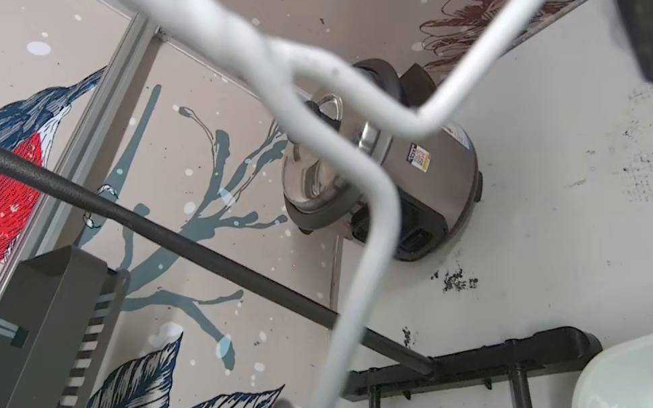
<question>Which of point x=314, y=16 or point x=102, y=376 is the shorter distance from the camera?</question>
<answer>point x=102, y=376</answer>
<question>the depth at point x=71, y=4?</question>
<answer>0.620m</answer>
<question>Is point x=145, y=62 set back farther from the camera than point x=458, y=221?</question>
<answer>yes</answer>
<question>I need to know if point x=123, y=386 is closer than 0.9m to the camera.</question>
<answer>yes</answer>
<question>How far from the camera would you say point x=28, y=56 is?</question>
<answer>0.567m</answer>
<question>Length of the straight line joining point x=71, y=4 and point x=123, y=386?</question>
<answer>0.496m</answer>
